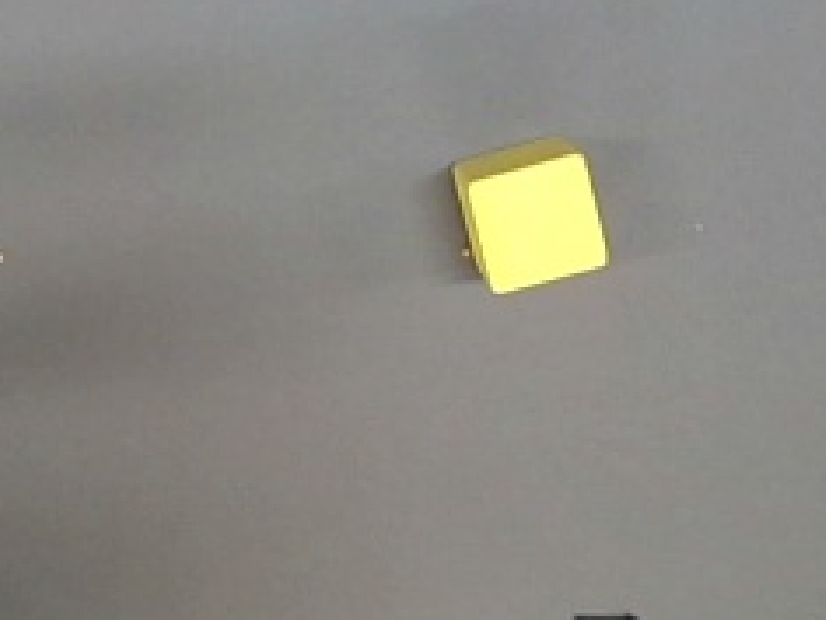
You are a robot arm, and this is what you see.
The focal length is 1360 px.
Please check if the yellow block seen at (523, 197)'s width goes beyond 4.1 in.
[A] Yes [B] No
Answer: [B]
